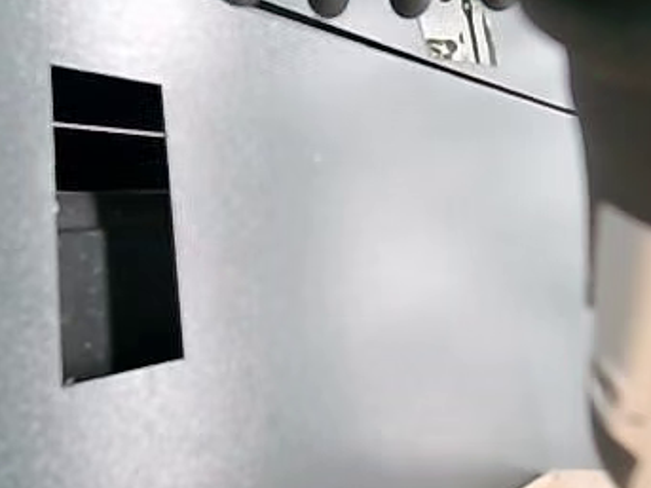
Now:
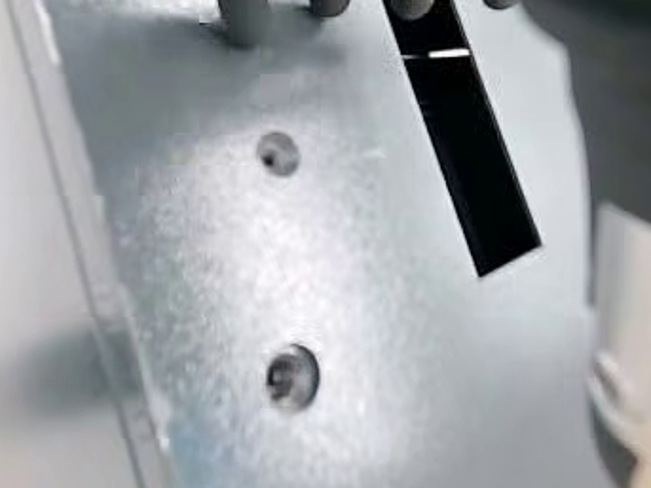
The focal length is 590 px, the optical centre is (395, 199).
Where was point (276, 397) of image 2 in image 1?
out of view
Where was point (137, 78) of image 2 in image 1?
out of view
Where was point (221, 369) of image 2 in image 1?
out of view
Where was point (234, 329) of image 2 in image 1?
out of view
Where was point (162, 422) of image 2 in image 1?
out of view
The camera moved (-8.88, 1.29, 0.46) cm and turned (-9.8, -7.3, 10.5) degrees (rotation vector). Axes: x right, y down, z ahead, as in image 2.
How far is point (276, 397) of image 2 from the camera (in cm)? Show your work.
Same point in image 1: out of view, so can't triangulate
Depth: about 13.8 cm
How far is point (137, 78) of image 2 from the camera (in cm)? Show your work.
Same point in image 1: out of view, so can't triangulate
Depth: about 13.6 cm
